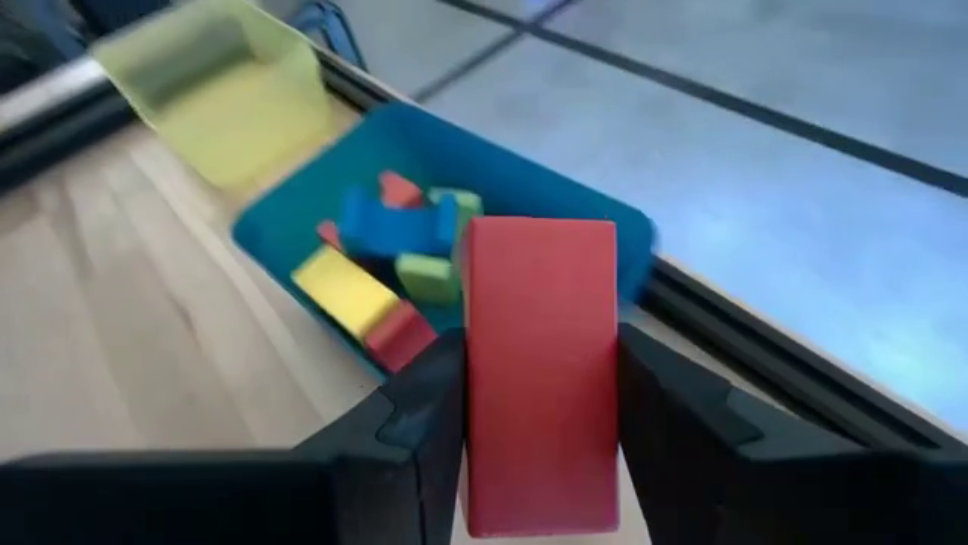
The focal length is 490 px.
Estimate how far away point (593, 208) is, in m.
0.23
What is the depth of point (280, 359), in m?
0.28
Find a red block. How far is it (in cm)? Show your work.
Position in the image: (401, 335)
Endpoints: (377, 359), (421, 316)
Apparent size = √((421 − 377)² + (359 − 316)²) = 62 px
Physical size ≈ 3.1 cm
Distance from the camera = focal length × physical size / apparent size = 490 × 3.1 / 62 = 24.5 cm
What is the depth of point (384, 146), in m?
0.30
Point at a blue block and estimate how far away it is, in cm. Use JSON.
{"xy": [384, 232], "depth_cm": 27.0}
